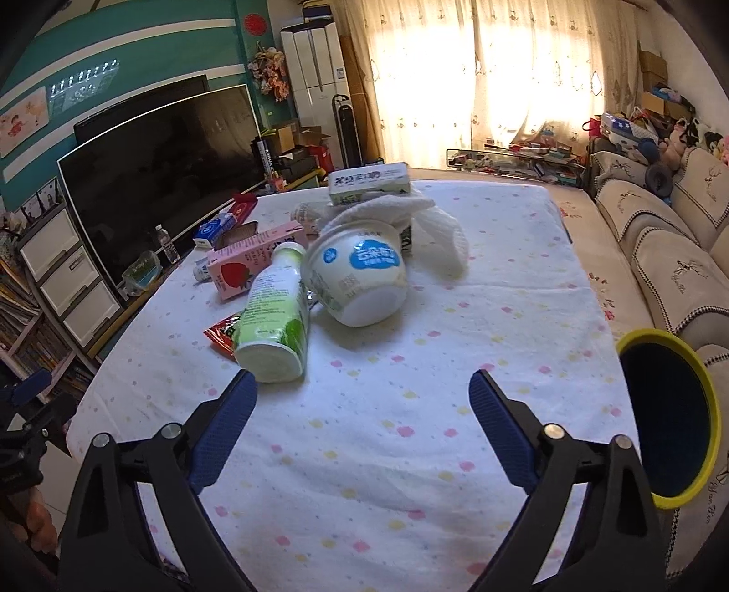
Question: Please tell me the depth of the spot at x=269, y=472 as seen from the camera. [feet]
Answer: Depth: 0.5 feet.

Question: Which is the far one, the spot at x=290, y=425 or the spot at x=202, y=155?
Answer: The spot at x=202, y=155 sits farther back.

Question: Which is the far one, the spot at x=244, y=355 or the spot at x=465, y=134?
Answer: That's the spot at x=465, y=134.

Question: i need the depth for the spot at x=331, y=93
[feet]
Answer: Depth: 6.7 feet.

